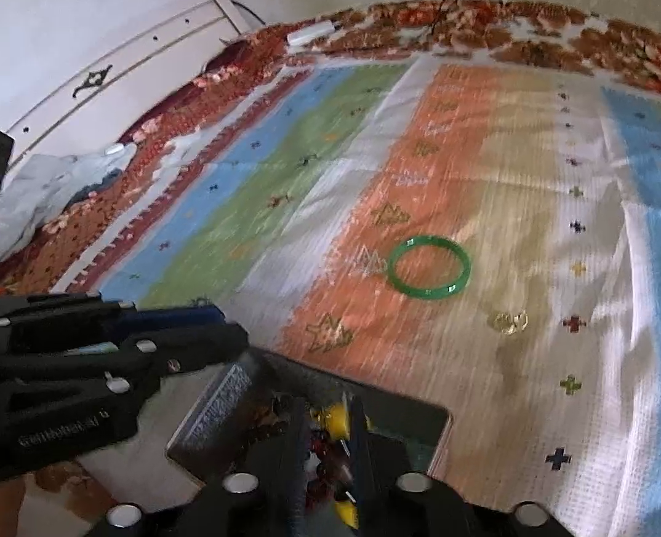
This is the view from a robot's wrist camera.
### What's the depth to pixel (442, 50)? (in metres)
0.728 m, roughly.

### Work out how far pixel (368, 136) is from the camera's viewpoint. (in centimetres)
Pixel (368, 136) sits about 51.8 cm away.

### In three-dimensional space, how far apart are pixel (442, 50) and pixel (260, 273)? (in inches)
Looks like 27.4 in.

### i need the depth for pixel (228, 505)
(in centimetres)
About 6.4 cm from the camera.

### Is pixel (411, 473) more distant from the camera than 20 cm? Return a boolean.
False

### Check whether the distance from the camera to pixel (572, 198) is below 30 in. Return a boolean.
True

